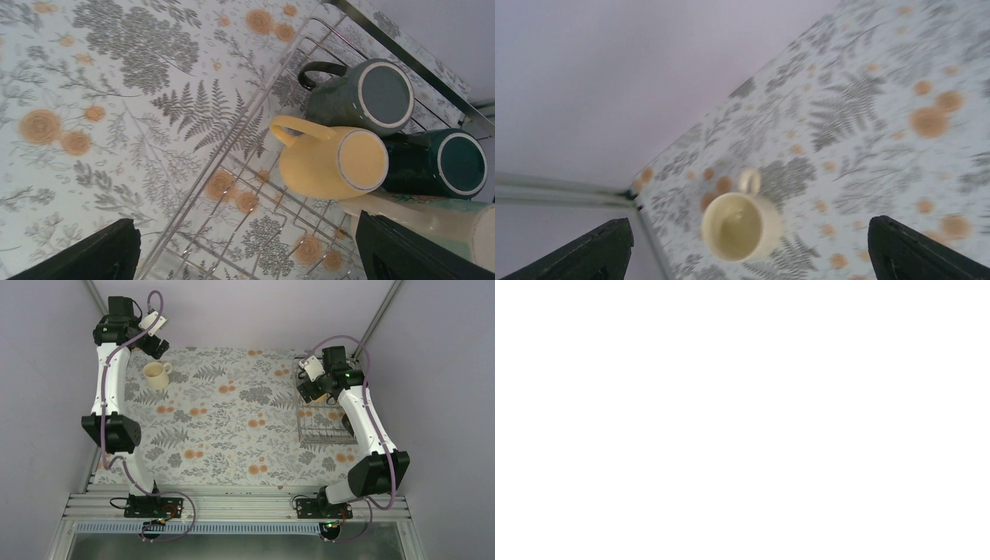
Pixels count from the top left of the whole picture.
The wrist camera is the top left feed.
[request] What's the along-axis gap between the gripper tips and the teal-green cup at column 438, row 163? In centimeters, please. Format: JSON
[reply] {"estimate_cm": 16.7}
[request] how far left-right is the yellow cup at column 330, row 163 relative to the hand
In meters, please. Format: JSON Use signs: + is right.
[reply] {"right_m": 0.068}
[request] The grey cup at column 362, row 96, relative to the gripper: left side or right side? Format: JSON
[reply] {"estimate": "right"}
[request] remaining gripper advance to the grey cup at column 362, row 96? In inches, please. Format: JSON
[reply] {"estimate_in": 7.1}
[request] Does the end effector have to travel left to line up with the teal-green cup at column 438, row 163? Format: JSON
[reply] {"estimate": false}
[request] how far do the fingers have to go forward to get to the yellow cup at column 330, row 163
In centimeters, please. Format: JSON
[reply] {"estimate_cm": 12.5}
